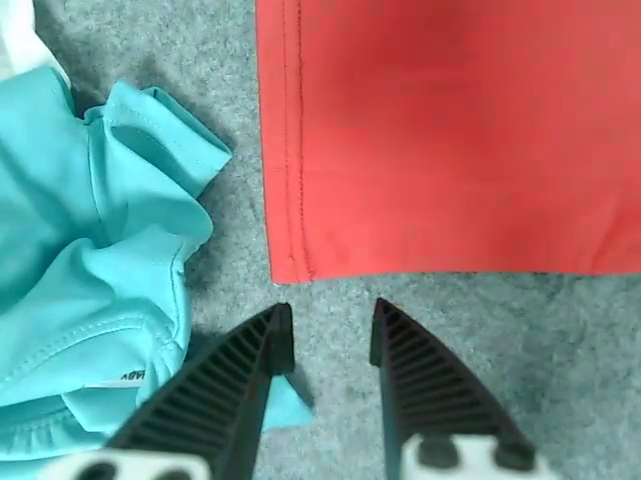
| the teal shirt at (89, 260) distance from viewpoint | 0.19m |
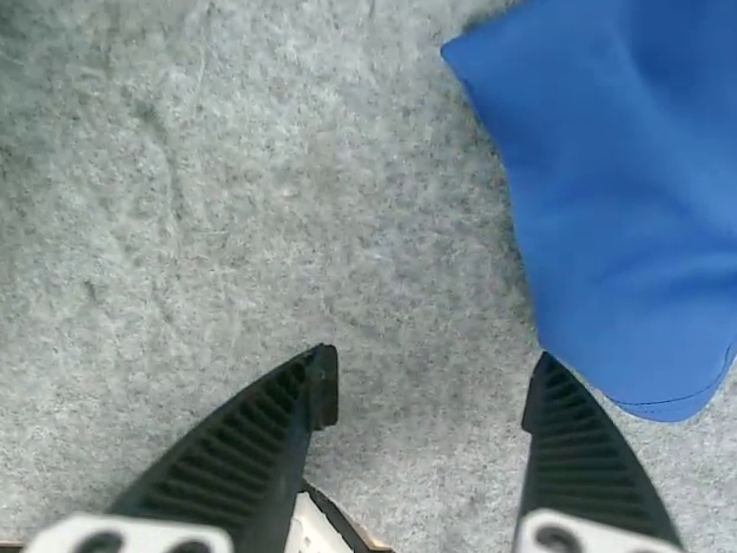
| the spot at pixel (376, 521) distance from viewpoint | 0.27m |
